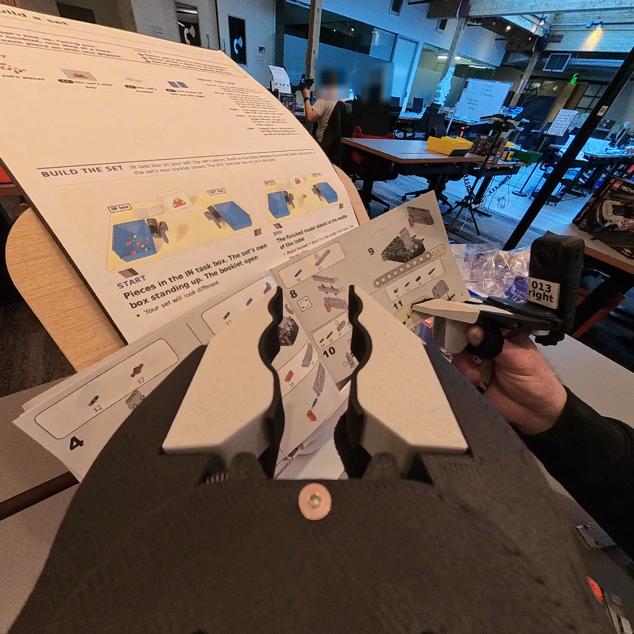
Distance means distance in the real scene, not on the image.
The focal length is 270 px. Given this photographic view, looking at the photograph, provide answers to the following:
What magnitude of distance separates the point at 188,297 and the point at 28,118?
144mm

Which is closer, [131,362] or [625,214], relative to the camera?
[131,362]

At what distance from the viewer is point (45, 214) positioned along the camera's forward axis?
0.151 meters

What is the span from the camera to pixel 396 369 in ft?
0.271

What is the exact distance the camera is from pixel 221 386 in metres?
0.077

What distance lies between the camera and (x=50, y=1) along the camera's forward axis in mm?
3371

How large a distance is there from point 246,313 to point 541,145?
261.79 inches

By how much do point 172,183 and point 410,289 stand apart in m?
0.236

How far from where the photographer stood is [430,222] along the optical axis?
28.0 centimetres

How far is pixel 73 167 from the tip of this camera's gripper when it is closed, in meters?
0.173

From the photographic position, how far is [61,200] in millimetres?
157

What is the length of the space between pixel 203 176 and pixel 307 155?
0.461 feet

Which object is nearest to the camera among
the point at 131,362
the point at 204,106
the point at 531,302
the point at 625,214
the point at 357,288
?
the point at 357,288

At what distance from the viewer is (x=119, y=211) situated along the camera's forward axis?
174 millimetres

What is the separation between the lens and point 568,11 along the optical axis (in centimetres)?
460.7

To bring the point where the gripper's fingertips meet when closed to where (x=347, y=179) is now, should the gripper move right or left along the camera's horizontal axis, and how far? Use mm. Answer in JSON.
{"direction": "right", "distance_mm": 40}

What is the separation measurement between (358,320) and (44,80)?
0.913 feet

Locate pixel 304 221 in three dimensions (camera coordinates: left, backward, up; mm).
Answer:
(13, -277, 99)

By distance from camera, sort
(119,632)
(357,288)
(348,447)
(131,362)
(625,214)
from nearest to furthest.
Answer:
(119,632)
(357,288)
(131,362)
(348,447)
(625,214)

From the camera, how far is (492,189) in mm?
3911

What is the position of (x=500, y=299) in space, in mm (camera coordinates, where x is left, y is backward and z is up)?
(-228, -331, 22)

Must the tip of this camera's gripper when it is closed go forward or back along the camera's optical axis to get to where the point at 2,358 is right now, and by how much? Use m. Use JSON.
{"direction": "forward", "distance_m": 1.054}

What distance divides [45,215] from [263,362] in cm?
16.7

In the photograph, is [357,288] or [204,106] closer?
[357,288]

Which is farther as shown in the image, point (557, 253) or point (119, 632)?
point (557, 253)

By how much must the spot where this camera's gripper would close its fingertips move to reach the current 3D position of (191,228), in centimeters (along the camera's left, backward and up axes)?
(9.5, -4.9, 5.2)

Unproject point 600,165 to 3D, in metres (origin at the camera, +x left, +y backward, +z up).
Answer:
(-4.401, -4.134, 2.348)
